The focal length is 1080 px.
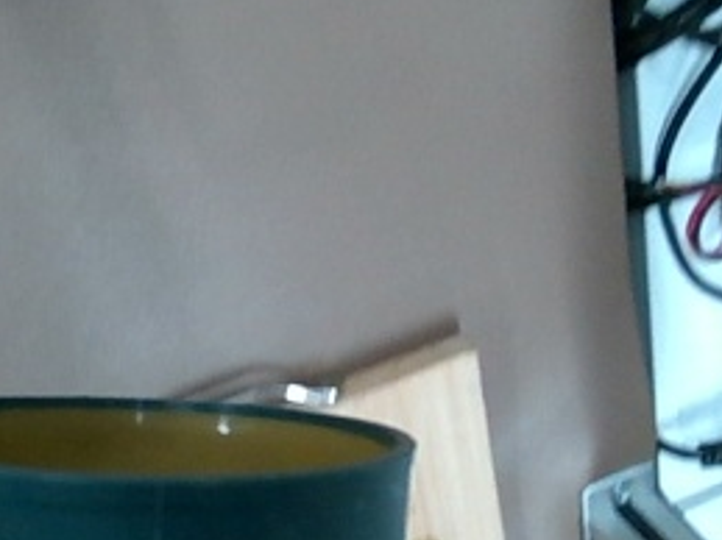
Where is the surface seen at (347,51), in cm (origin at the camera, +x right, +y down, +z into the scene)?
(-0.7, -8.2, 41.8)

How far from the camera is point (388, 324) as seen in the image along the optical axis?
1.576 feet

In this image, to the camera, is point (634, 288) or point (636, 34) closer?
point (636, 34)

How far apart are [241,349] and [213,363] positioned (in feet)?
0.043

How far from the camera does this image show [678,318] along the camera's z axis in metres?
0.557

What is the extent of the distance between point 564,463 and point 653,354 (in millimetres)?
69

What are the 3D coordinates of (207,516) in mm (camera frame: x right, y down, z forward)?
(-16, 25, 108)

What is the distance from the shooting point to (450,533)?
1.728 ft

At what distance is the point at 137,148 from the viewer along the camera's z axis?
400 mm

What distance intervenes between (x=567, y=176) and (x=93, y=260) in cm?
20.5

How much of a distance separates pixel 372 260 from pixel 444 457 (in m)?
0.105

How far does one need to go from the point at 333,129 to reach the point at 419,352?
0.114 m

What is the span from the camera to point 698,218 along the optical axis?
0.529m

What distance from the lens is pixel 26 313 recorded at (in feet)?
1.344

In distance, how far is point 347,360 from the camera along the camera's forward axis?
480mm

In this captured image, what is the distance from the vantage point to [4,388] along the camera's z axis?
0.419 metres

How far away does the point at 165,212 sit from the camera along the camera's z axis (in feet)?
1.364

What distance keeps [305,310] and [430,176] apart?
75 millimetres

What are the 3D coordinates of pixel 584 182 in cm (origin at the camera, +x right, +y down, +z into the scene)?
(9.3, -3.7, 48.8)
